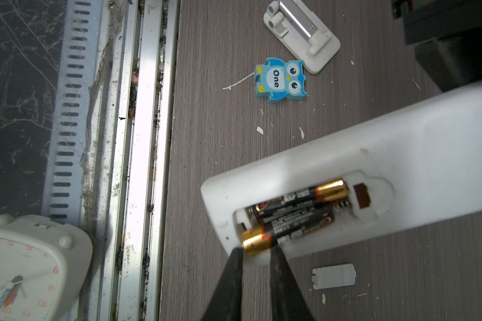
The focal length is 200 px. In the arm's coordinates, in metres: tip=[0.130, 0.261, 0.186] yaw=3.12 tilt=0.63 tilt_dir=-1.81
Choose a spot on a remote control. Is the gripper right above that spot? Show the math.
Remote control: pixel (406, 158)
Where the gripper would land: (255, 256)
Gap right in the picture ≈ 0.055 m
Gap up in the picture ≈ 0.041 m
Picture right, in the arm's axes = (cos(yaw), sin(yaw)) = (cos(3.12), sin(3.12)) = (-1.000, 0.022)
Picture up, in the arm's axes = (-sin(yaw), cos(yaw)) = (-0.022, -1.000)
Move = gap right × picture right + gap up × picture up = 0.055 × (-1.000, 0.022) + 0.041 × (-0.022, -1.000) = (-0.056, -0.040) m
Target = tip + move = (0.130, 0.261) + (-0.056, -0.040) = (0.074, 0.221) m
Length of the move = √((-0.056)² + (-0.040)²) = 0.069 m
Lined up (within 0.02 m)? 0.069 ≥ 0.02, so no
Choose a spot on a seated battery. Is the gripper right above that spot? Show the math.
Seated battery: pixel (308, 194)
Where the gripper would land: (255, 256)
Gap right in the picture ≈ 0.020 m
Gap up in the picture ≈ 0.027 m
Picture right, in the arm's axes = (cos(yaw), sin(yaw)) = (cos(3.12), sin(3.12)) = (-1.000, 0.022)
Picture up, in the arm's axes = (-sin(yaw), cos(yaw)) = (-0.022, -1.000)
Move = gap right × picture right + gap up × picture up = 0.020 × (-1.000, 0.022) + 0.027 × (-0.022, -1.000) = (-0.021, -0.027) m
Target = tip + move = (0.130, 0.261) + (-0.021, -0.027) = (0.109, 0.234) m
Length of the move = √((-0.021)² + (-0.027)²) = 0.034 m
Lined up (within 0.02 m)? 0.034 ≥ 0.02, so no
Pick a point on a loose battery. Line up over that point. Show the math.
Loose battery: pixel (289, 224)
Where the gripper would land: (255, 256)
Gap right in the picture ≈ 0.014 m
Gap up in the picture ≈ 0.014 m
Picture right, in the arm's axes = (cos(yaw), sin(yaw)) = (cos(3.12), sin(3.12)) = (-1.000, 0.022)
Picture up, in the arm's axes = (-sin(yaw), cos(yaw)) = (-0.022, -1.000)
Move = gap right × picture right + gap up × picture up = 0.014 × (-1.000, 0.022) + 0.014 × (-0.022, -1.000) = (-0.014, -0.014) m
Target = tip + move = (0.130, 0.261) + (-0.014, -0.014) = (0.116, 0.247) m
Length of the move = √((-0.014)² + (-0.014)²) = 0.01980 m
Lined up before moving (within 0.02 m)? 0.01980 < 0.02, so yes
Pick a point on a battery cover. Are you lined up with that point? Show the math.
Battery cover: pixel (333, 275)
Where the gripper would land: (255, 256)
Gap right in the picture ≈ 0.135 m
Gap up in the picture ≈ -0.095 m
Picture right, in the arm's axes = (cos(yaw), sin(yaw)) = (cos(3.12), sin(3.12)) = (-1.000, 0.022)
Picture up, in the arm's axes = (-sin(yaw), cos(yaw)) = (-0.022, -1.000)
Move = gap right × picture right + gap up × picture up = 0.135 × (-1.000, 0.022) + (-0.095) × (-0.022, -1.000) = (-0.133, 0.098) m
Target = tip + move = (0.130, 0.261) + (-0.133, 0.098) = (-0.003, 0.359) m
Length of the move = √((-0.133)² + 0.098²) = 0.165 m
Lined up (within 0.02 m)? 0.165 ≥ 0.02, so no
